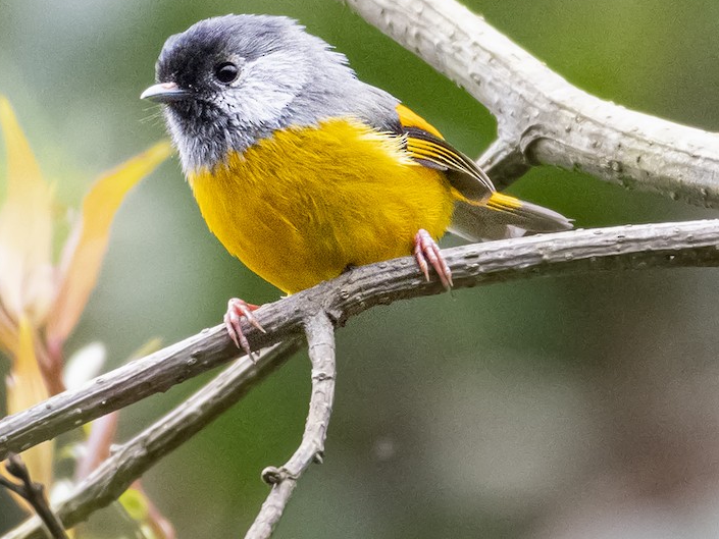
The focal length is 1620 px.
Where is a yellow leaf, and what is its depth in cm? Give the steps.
Position in the image: (23, 227)
Edge pixels: (6, 101), (36, 323)
Apparent span = √((36 − 6)² + (323 − 101)²) = 224 px
Physical span ≈ 4.7 cm
Depth = focal length × physical span / apparent span = 1620 × 4.7 / 224 = 34.0 cm
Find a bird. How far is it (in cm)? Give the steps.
Position in the image: (316, 161)
Edge pixels: (158, 77), (569, 227)
Apparent span = √((569 − 158)² + (227 − 77)²) = 438 px
Physical span ≈ 9.6 cm
Depth = focal length × physical span / apparent span = 1620 × 9.6 / 438 = 35.5 cm
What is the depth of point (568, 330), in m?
0.47
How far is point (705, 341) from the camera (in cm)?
47.0
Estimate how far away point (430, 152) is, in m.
0.36
